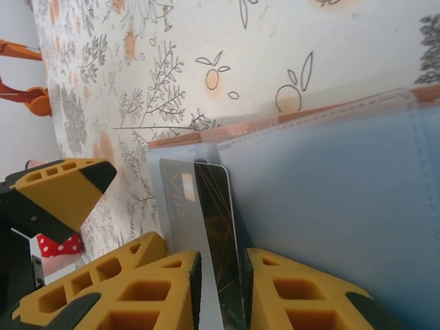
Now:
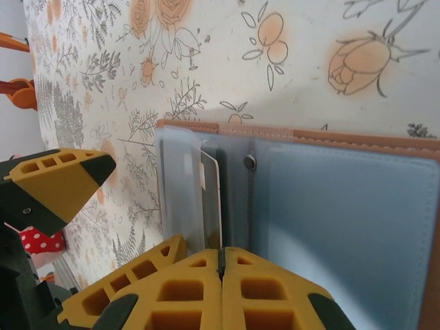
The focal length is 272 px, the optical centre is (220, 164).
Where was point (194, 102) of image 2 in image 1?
[172, 68]
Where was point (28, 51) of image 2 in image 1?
[41, 59]
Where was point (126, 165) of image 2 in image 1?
[121, 154]
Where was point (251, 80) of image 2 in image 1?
[224, 22]
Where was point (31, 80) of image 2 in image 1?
[46, 88]
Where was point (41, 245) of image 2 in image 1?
[58, 248]
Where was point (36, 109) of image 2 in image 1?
[51, 115]
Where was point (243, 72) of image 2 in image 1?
[215, 16]
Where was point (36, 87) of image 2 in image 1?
[49, 93]
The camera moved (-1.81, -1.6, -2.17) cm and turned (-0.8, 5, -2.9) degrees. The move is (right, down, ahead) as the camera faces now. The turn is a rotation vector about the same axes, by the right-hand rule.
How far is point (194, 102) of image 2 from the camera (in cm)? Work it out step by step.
Same point in image 1: (172, 68)
Lens distortion: small
With the camera's turn undone = (172, 68) rotated by (0.8, -5, 2.9) degrees = (152, 59)
Shift in y = 59 − 102 = -43 px
Pixels from centre = 59 − 164 = -105 px
Depth = (focal length × move down − pixels from centre × move ahead) ÷ shift = (272 × (-1.6) − (-105) × (-2.17)) ÷ (-43) = (-435.2 − 227.85) ÷ (-43) = -663.05 ÷ (-43) = 15.4 cm
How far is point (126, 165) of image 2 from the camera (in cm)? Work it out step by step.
Same point in image 1: (121, 154)
Lens distortion: small
With the camera's turn undone = (121, 154) rotated by (0.8, -5, 2.9) degrees = (94, 144)
Shift in x = 94 − 126 = -32 px
Pixels from centre = 94 − 220 = -126 px
Depth = (focal length × move right − pixels from centre × move ahead) ÷ shift = (272 × (-1.81) − (-126) × (-2.17)) ÷ (-32) = (-492.32 − 273.42) ÷ (-32) = -765.74 ÷ (-32) = 23.9 cm
